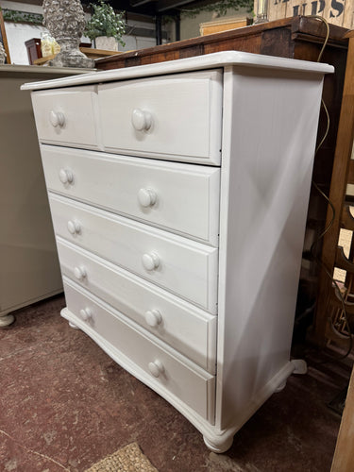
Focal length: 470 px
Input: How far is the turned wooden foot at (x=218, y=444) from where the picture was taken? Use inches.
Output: I'd estimate 53.0 inches.
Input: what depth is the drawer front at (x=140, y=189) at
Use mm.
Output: Depth: 1300 millimeters.
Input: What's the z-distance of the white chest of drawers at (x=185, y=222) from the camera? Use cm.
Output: Roughly 120.1 centimeters from the viewpoint.
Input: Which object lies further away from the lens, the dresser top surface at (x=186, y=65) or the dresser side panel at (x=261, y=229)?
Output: The dresser side panel is the farther one.
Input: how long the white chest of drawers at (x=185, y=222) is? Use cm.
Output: It measures roughly 106.9 centimeters.
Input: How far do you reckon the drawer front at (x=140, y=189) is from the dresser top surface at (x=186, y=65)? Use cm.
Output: I'd say 36.8 centimeters.
